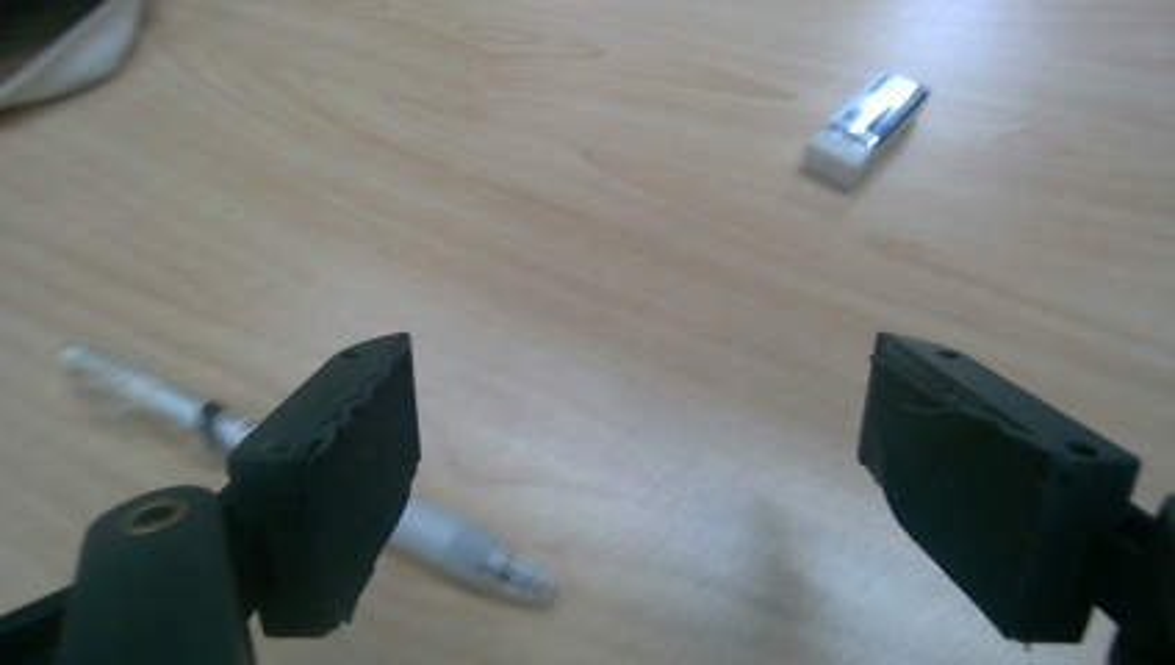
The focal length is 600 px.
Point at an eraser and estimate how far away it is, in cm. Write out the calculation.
Pixel: (871, 120)
Opposite edges: (843, 106), (884, 147)
Span in pixels = sqrt((884 - 843)^2 + (147 - 106)^2) = 58 px
Real span ≈ 1.8 cm
Depth = focal length * real span / span in pixels = 600 * 1.8 / 58 = 18.6 cm
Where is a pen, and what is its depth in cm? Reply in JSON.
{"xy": [439, 538], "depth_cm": 12.7}
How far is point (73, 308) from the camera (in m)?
0.18
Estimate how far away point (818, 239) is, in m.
0.17
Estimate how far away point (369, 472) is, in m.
0.08
